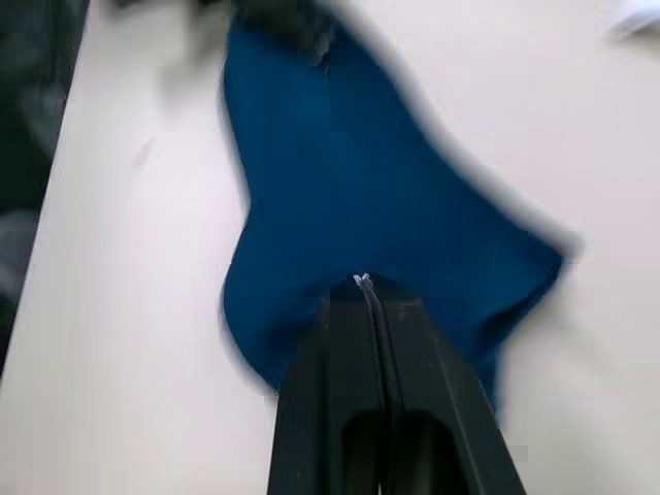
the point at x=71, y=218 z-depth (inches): 6.5
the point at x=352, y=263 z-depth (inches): 4.5
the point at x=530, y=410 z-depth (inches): 4.2
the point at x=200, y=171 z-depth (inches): 6.8
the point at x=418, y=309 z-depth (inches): 2.9
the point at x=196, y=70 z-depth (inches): 8.7
